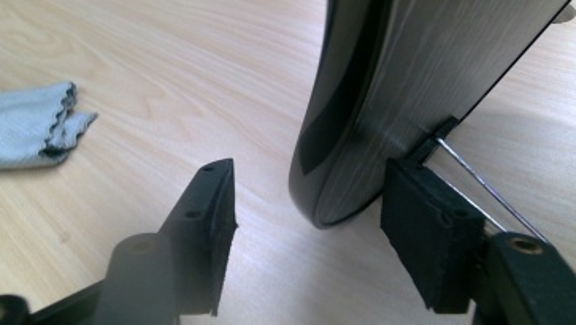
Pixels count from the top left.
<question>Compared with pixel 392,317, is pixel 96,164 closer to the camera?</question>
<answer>no</answer>
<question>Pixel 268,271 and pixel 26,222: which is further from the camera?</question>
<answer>pixel 26,222</answer>
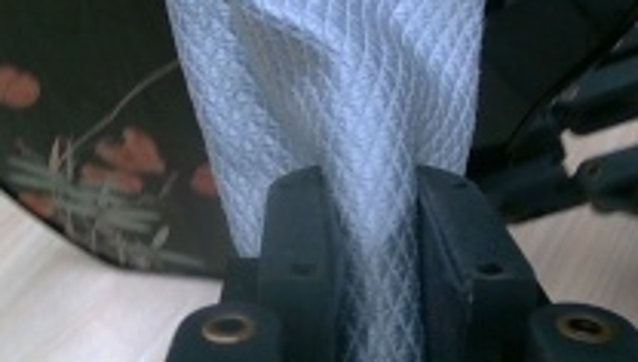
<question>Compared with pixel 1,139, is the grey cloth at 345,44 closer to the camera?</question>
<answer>yes</answer>
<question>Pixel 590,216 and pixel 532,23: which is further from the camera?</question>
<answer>pixel 590,216</answer>
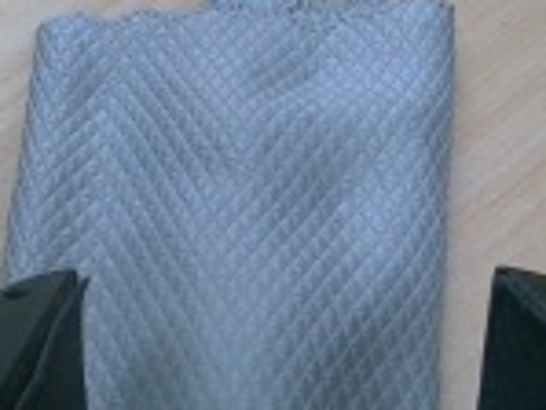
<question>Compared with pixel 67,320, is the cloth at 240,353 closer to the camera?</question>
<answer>no</answer>
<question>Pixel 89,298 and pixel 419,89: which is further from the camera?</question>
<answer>pixel 419,89</answer>
